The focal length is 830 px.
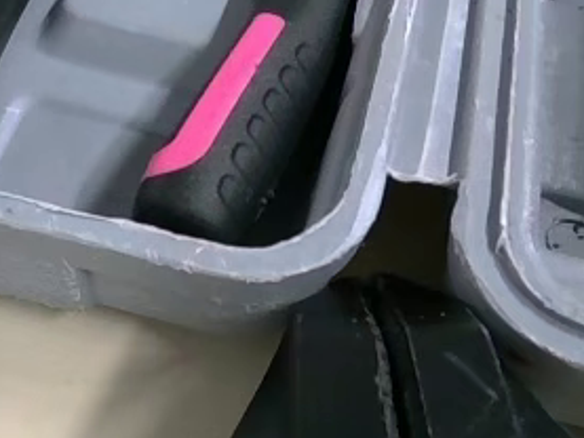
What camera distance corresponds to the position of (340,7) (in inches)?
4.12

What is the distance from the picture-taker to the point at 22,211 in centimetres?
7.9

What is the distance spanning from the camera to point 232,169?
0.086m

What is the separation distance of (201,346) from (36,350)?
1.9cm

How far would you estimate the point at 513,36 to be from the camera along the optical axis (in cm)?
9.8

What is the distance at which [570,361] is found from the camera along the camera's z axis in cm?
7.7

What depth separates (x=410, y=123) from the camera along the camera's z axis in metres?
0.090

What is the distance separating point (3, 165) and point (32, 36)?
20 mm

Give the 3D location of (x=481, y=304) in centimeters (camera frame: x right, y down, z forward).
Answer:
(1.8, 0.8, 8.0)

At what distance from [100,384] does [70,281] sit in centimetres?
1.4

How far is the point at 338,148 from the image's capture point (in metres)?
0.092

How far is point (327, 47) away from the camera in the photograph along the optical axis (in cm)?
10.0

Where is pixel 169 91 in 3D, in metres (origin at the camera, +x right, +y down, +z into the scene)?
(-0.016, -0.016, 0.107)

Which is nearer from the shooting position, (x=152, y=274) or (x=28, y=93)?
(x=152, y=274)

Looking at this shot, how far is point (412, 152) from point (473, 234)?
11 millimetres

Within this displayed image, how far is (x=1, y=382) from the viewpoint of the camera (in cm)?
9.2

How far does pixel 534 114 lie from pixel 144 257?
0.046 meters

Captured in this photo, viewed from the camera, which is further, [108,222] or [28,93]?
[28,93]

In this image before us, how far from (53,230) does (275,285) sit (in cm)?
2.2

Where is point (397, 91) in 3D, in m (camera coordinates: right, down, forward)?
(0.012, -0.014, 0.092)
